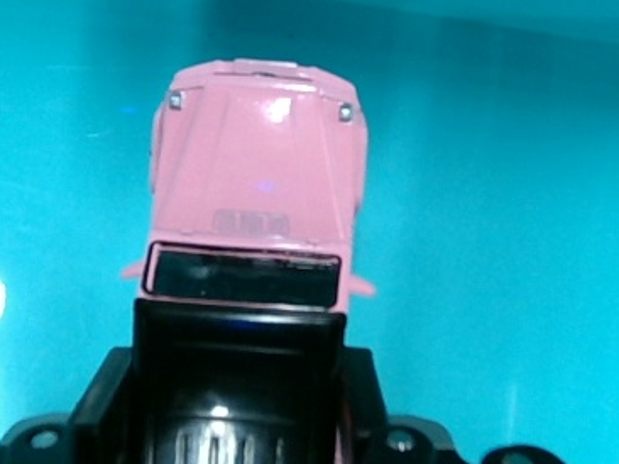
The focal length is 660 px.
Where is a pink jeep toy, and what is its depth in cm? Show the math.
Pixel: (257, 146)
Endpoints: (255, 304), (274, 63)
Size in pixels = √((274 - 255)² + (304 - 63)²) = 242 px
Physical size ≈ 5.7 cm
Distance = focal length · physical size / size in pixels = 660 · 5.7 / 242 = 15.5 cm
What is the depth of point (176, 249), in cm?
14.4
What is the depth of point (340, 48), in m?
0.22
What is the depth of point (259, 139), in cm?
15.2
